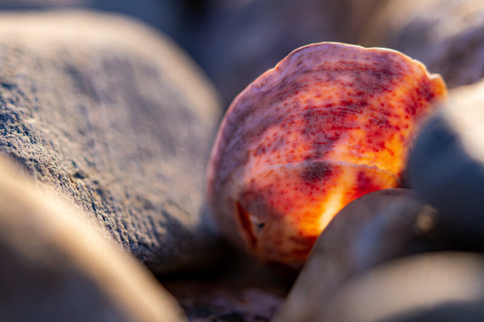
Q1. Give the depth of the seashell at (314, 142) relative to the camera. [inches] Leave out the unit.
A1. 2.1

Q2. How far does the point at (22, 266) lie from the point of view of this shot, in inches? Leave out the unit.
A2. 1.5

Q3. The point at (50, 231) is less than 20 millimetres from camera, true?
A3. nope

